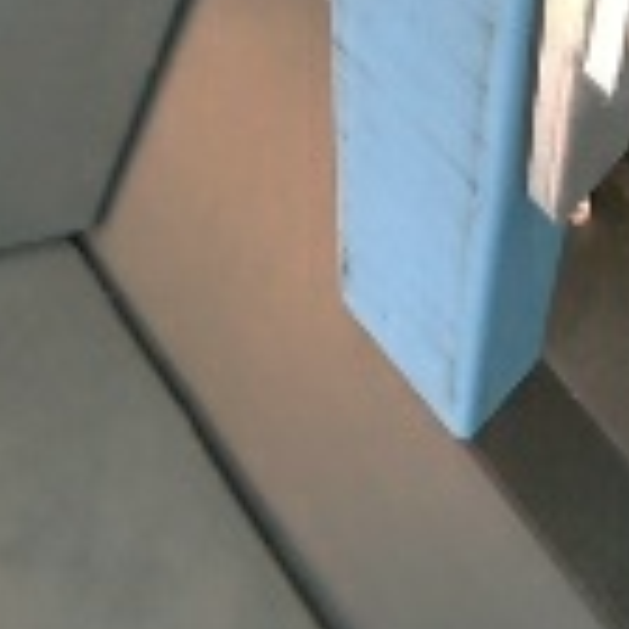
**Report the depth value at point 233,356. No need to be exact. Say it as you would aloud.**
Forty-four centimetres.

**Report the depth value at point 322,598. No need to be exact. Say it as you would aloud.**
Forty-two centimetres.

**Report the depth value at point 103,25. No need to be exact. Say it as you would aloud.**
Forty-three centimetres.

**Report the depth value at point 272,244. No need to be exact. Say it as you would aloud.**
Forty-one centimetres.

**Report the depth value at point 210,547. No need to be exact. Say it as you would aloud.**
Forty-three centimetres.

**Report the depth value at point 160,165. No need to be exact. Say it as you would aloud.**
Forty-five centimetres.

